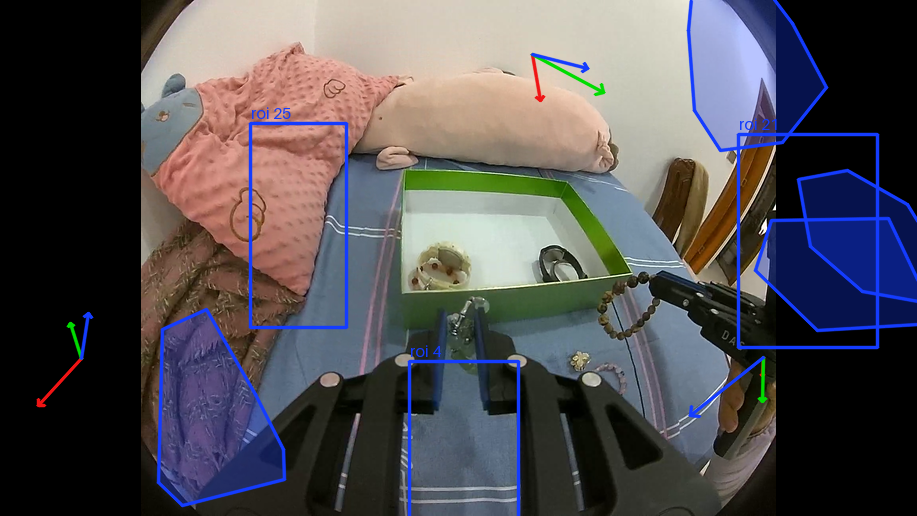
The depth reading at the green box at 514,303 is 23.8 cm.
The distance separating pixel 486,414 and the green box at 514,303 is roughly 11.6 cm.
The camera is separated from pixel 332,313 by 24.3 cm.
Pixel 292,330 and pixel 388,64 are 67.5 cm apart.
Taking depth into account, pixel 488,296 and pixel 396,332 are 10.6 cm apart.
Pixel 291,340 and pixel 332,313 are 5.9 cm apart.
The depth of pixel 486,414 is 19.5 cm.
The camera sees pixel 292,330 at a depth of 21.6 cm.
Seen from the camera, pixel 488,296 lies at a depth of 21.7 cm.
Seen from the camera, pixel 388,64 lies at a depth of 50.7 cm.
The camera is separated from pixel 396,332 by 24.3 cm.
